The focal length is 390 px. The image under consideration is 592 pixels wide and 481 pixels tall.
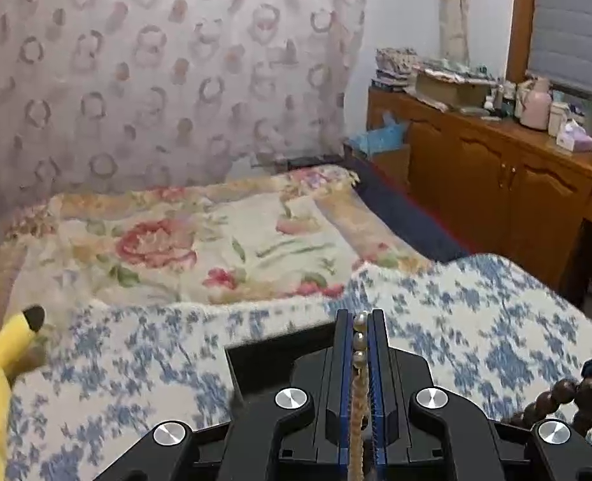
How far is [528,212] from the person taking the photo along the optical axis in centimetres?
137.0

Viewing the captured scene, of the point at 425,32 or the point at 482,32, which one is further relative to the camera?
the point at 425,32

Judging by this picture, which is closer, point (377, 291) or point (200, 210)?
point (377, 291)

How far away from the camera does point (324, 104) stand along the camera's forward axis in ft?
7.147

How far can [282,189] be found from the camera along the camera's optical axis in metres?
1.442

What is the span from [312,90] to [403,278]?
184.8 cm

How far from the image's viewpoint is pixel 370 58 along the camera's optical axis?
217.4cm

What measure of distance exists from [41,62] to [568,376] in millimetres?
2243

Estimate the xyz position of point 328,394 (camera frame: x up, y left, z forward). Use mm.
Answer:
(-36, -7, 86)

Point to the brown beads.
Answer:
(552,396)

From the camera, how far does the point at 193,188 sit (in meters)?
1.453

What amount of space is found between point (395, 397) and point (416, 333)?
1.186ft

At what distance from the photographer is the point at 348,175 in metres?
1.514

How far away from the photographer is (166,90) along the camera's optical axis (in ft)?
6.091

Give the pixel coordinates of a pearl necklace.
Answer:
(359, 352)

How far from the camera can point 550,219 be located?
1269mm

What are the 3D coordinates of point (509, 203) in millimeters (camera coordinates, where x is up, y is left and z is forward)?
(149, -882, 1452)

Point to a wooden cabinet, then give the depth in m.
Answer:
(521,186), 1.372 m

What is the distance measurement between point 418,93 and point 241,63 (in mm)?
959
